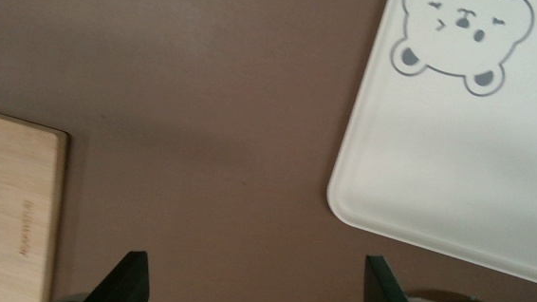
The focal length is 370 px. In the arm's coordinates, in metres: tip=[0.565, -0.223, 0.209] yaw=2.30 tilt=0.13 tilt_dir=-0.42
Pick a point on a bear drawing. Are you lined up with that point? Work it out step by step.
Bear drawing: pixel (454, 47)
Spot straight below the gripper: (295, 167)
Gap right in the picture ≈ 0.148 m
Gap up in the picture ≈ 0.115 m
Picture right, in the arm's axes = (cos(yaw), sin(yaw)) = (cos(2.30), sin(2.30)) = (-0.666, 0.746)
Picture up, in the arm's axes = (-sin(yaw), cos(yaw)) = (-0.746, -0.666)
Move = gap right * picture right + gap up * picture up = 0.148 * (-0.666, 0.746) + 0.115 * (-0.746, -0.666) = (-0.184, 0.034) m
Target = tip + move = (0.565, -0.223) + (-0.184, 0.034) = (0.381, -0.189) m
Distance to move = sqrt((-0.184)^2 + 0.034^2) = 0.187 m
Lined up (within 0.02 m)? 0.187 >= 0.02, so no
